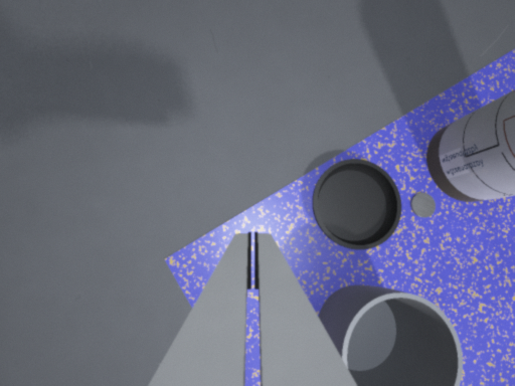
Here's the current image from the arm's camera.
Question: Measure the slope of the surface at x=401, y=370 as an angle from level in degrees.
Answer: 85 degrees

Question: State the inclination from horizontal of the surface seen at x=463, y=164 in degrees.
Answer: 90 degrees

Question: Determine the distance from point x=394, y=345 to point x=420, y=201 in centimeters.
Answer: 10.8 cm

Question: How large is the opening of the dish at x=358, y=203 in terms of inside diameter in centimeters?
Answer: 6.0 cm

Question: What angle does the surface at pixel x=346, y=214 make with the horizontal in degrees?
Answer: 0 degrees

